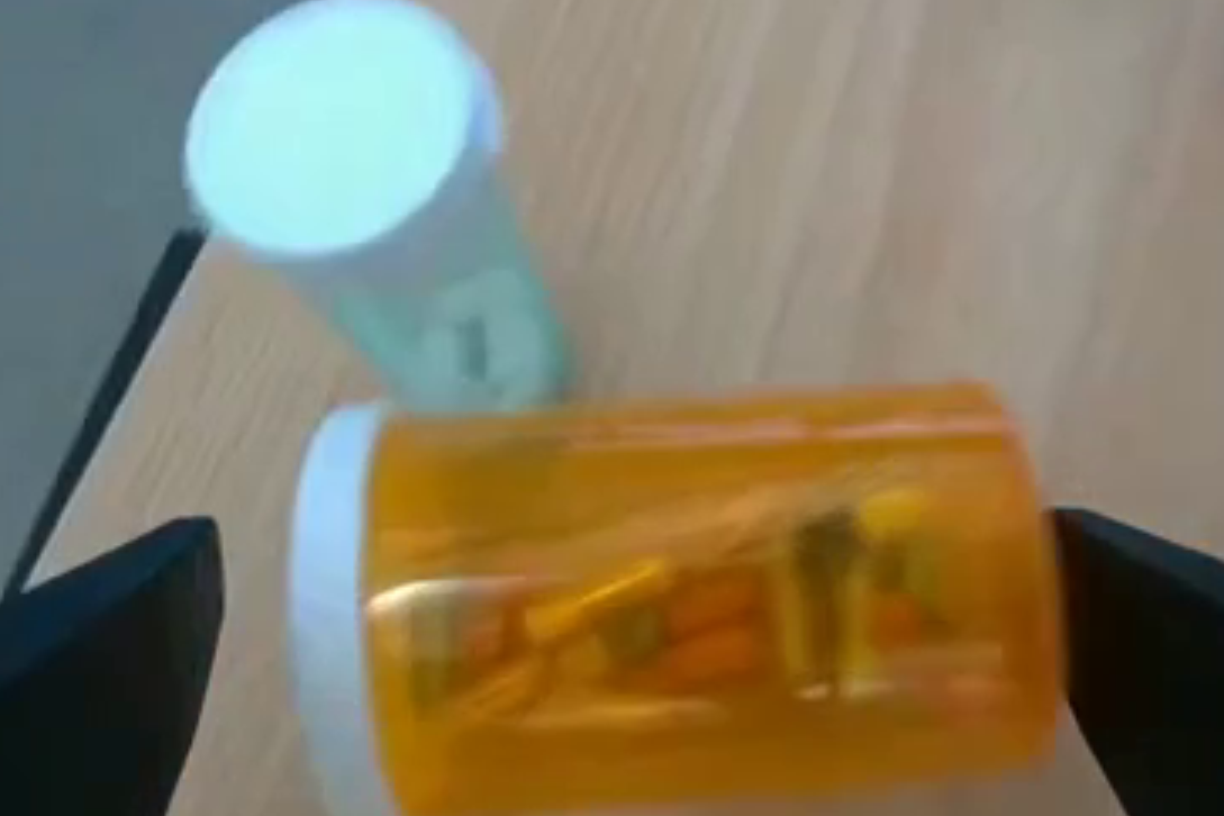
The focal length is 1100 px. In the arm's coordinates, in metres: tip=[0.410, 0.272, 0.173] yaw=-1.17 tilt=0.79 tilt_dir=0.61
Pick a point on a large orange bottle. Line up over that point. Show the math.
Large orange bottle: at (686, 601)
Spot straight below the gripper: (628, 565)
Error right in the image ~ 0.006 m
Error up in the image ~ -0.006 m
Image right, in the arm's axes = (cos(yaw), sin(yaw)) = (cos(-1.17), sin(-1.17)) = (0.390, -0.921)
Image up, in the arm's axes = (-sin(yaw), cos(yaw)) = (0.921, 0.390)
Move = error right * image right + error up * image up = 0.006 * (0.390, -0.921) + (-0.006) * (0.921, 0.390) = (-0.003, -0.008) m
Goal = tip + move = (0.410, 0.272) + (-0.003, -0.008) = (0.407, 0.264) m
Length of the move = sqrt((-0.003)**2 + (-0.008)**2) = 0.009 m
Lined up before moving (within 0.02 m)? 0.009 < 0.02, so yes
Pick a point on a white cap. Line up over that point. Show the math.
White cap: at (332, 686)
Spot straight below the gripper: (628, 565)
Error right in the image ~ -0.025 m
Error up in the image ~ -0.012 m
Image right, in the arm's axes = (cos(yaw), sin(yaw)) = (cos(-1.17), sin(-1.17)) = (0.390, -0.921)
Image up, in the arm's axes = (-sin(yaw), cos(yaw)) = (0.921, 0.390)
Move = error right * image right + error up * image up = -0.025 * (0.390, -0.921) + (-0.012) * (0.921, 0.390) = (-0.021, 0.018) m
Goal = tip + move = (0.410, 0.272) + (-0.021, 0.018) = (0.389, 0.290) m
Length of the move = sqrt((-0.021)**2 + 0.018**2) = 0.028 m
Lined up before moving (within 0.02 m)? 0.028 >= 0.02, so no
